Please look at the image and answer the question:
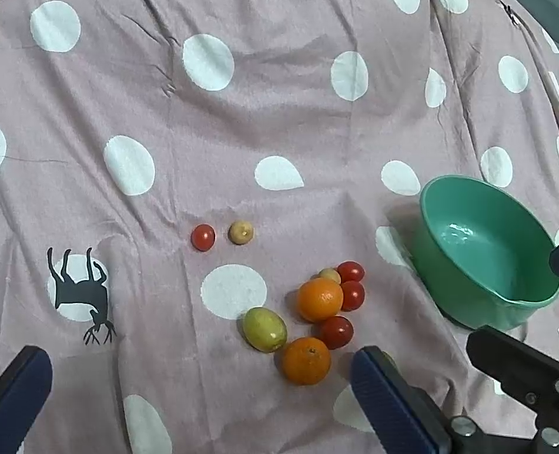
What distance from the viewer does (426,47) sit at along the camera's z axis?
51.2 cm

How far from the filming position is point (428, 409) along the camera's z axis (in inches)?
3.05

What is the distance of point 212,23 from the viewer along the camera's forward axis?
37.5 centimetres

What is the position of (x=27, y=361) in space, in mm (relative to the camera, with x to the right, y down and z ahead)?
(-70, 39, 79)

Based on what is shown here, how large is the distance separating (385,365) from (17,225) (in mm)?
356

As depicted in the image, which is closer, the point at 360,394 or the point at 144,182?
the point at 360,394

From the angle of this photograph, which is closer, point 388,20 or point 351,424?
point 351,424

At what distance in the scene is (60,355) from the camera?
27.8cm

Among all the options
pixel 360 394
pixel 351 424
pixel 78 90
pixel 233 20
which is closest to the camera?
pixel 360 394

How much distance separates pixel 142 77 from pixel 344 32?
10.70 inches

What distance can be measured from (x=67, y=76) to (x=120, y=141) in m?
0.103

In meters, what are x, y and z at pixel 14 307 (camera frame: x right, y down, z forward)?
(-0.255, 0.078, 0.276)

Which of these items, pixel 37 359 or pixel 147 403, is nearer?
pixel 37 359

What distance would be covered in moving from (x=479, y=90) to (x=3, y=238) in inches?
29.15

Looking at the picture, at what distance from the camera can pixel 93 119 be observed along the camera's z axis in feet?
1.150

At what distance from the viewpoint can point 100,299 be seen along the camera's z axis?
0.322 meters

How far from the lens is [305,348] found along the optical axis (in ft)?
0.940

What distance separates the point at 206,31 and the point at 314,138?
20.7cm

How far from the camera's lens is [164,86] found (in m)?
0.392

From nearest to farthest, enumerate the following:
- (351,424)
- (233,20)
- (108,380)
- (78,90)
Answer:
(351,424) < (108,380) < (78,90) < (233,20)

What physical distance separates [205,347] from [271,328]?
65 millimetres

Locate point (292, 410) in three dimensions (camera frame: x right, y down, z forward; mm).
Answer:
(16, 149, 269)

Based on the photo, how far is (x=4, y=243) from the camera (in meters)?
0.296
